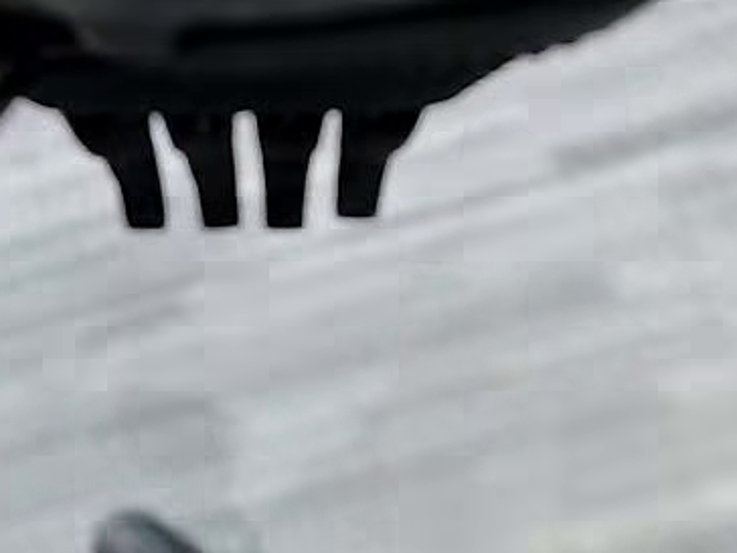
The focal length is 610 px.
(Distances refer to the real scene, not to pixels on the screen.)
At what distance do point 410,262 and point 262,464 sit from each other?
27.0cm

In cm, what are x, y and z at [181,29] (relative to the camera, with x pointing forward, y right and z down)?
(6.2, -2.0, -2.6)

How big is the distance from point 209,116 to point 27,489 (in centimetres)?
65.2

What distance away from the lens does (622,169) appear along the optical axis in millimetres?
747

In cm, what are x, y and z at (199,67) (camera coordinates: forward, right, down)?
(6.9, -2.0, -2.5)

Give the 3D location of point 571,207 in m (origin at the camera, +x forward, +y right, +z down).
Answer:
(0.730, 0.223, -0.079)

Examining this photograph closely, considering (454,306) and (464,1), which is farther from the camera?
(454,306)

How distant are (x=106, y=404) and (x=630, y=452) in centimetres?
54.0

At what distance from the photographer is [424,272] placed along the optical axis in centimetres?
69.4

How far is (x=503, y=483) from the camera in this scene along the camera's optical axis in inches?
25.83

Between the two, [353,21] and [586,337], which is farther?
[586,337]

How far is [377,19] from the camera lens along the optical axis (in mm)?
64

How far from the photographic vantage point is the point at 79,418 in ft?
2.024

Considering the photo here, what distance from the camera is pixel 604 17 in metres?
0.079

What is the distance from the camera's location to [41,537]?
23.21 inches

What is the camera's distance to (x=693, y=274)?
2.378 feet

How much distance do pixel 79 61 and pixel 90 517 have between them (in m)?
0.649

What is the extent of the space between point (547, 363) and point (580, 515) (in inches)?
5.84

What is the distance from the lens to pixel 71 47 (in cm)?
6.4

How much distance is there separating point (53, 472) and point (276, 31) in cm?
66.8

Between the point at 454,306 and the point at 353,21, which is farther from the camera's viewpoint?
the point at 454,306
